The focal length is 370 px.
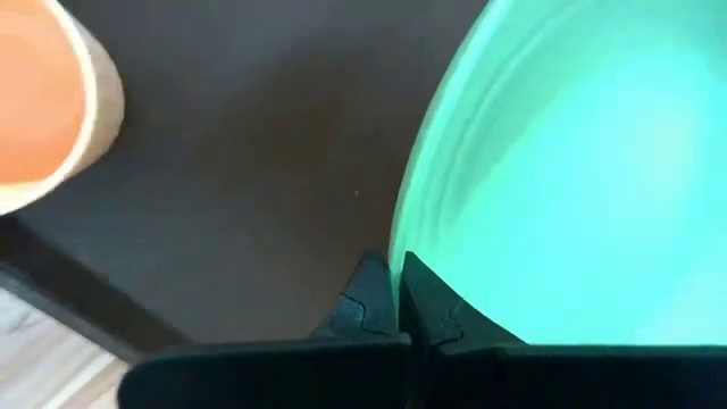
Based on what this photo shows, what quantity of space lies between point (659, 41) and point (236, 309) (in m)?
0.27

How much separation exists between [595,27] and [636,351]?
145 mm

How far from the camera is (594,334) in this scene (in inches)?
6.97

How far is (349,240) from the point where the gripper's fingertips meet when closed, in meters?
0.17

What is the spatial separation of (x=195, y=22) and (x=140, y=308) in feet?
0.56

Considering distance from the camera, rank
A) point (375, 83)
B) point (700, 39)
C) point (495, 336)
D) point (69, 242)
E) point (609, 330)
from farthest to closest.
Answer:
1. point (375, 83)
2. point (69, 242)
3. point (609, 330)
4. point (700, 39)
5. point (495, 336)

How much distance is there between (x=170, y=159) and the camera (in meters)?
0.21

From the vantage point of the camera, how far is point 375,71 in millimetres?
256

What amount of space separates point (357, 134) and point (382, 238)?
83mm

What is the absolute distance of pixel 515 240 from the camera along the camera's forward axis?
15.7 centimetres

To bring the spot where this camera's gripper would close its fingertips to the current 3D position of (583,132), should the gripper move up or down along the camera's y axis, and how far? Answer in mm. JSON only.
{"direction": "up", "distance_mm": 51}

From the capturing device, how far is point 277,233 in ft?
0.82

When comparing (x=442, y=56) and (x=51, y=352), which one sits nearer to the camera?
(x=51, y=352)

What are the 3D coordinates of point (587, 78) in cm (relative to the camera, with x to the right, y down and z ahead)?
(8.9, -5.2, 14.6)

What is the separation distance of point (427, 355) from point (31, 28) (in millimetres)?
226

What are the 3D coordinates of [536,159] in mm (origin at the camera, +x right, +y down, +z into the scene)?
(70, -20, 150)

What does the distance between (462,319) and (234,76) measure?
0.670 feet

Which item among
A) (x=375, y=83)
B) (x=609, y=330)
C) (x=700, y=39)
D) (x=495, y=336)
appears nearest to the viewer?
(x=495, y=336)

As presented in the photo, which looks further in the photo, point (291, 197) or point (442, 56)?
point (442, 56)

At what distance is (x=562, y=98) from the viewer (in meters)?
0.15

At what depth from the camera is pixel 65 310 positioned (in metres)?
0.19

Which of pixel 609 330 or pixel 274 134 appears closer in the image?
pixel 609 330

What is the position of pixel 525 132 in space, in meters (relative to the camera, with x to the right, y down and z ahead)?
(0.063, -0.030, 0.145)

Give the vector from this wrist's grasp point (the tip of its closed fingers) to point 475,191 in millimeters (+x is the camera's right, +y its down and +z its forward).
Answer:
(33, -25, 34)

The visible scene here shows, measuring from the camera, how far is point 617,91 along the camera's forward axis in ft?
0.49

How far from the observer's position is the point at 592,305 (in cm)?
17.5

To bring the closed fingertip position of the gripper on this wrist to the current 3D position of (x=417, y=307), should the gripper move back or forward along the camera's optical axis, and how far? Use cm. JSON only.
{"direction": "back", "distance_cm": 3.6}
